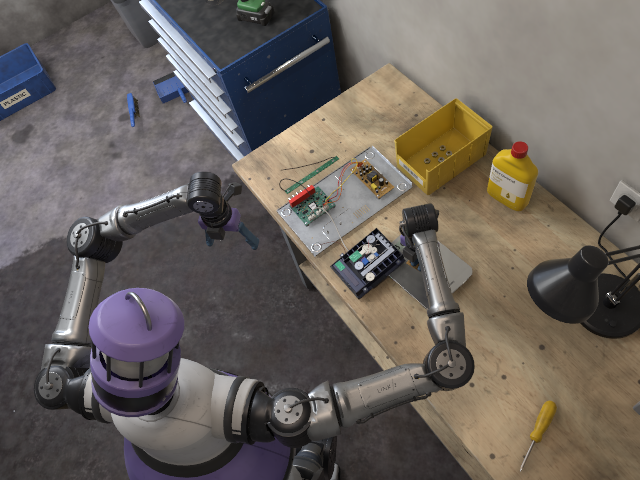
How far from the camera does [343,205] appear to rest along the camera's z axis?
1.65 m

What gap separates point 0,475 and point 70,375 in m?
1.54

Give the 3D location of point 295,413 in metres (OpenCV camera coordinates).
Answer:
(-0.047, 0.335, 1.076)

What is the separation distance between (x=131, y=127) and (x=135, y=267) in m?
0.93

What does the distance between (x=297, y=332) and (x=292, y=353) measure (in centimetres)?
9.6

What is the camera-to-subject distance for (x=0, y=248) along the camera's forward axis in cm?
290.7

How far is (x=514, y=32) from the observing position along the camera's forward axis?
132.1 cm

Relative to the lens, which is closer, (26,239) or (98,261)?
(98,261)

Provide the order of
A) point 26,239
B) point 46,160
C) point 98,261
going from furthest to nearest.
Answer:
point 46,160, point 26,239, point 98,261

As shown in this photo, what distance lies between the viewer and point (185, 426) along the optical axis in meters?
1.07

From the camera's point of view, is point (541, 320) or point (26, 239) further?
point (26, 239)

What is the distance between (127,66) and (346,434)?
8.488 ft

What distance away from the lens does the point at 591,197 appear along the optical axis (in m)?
1.44

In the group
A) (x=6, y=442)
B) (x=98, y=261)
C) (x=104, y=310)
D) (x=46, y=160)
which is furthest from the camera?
(x=46, y=160)

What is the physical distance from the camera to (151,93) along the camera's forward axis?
331.4cm

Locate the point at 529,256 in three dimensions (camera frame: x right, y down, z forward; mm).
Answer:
(558, 44, 1486)

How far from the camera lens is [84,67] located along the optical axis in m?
3.52

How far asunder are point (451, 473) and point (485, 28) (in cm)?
155.6

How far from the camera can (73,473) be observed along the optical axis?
228.0cm

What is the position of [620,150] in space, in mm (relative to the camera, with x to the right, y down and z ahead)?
(678, -202, 1259)

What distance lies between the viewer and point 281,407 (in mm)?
1086

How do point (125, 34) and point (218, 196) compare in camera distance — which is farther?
point (125, 34)

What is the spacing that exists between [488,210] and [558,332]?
0.39 m
